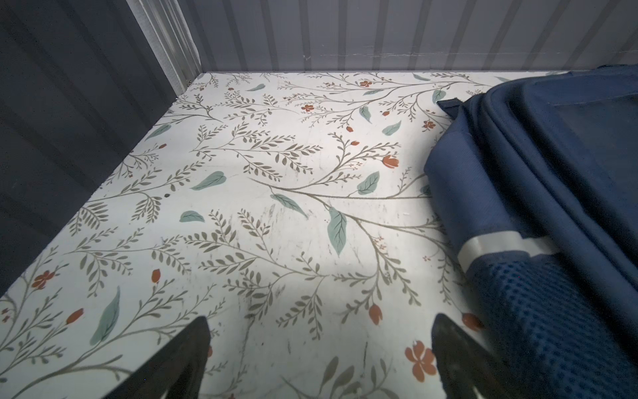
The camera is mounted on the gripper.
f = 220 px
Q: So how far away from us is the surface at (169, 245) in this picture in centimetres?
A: 18
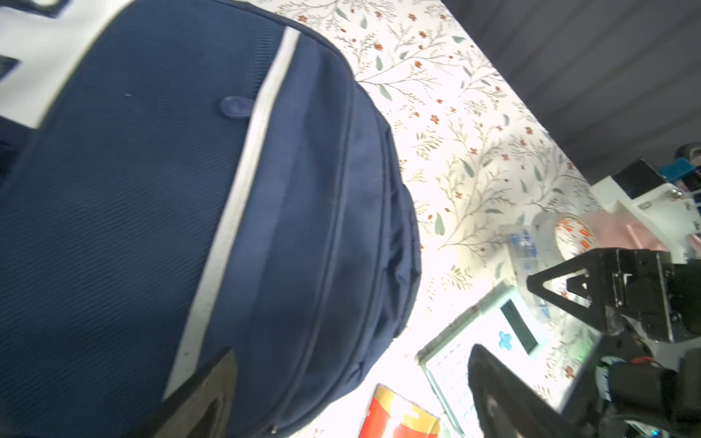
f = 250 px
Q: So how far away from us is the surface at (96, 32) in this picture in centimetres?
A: 14
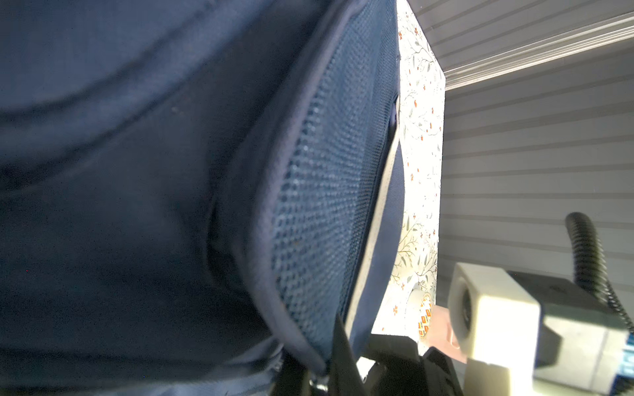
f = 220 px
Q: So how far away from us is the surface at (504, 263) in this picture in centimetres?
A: 56
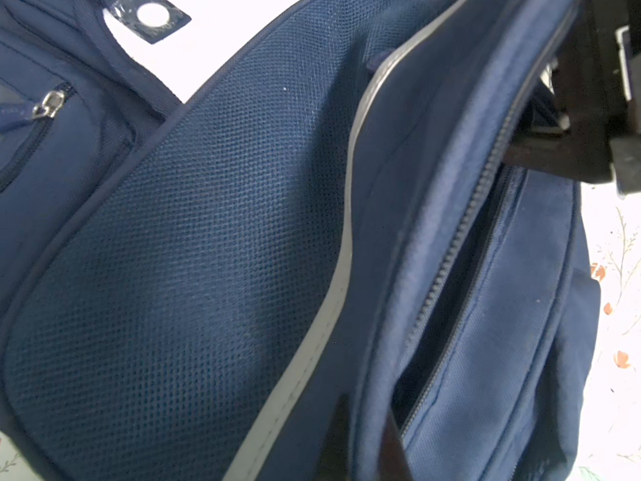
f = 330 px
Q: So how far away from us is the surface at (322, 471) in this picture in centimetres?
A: 7
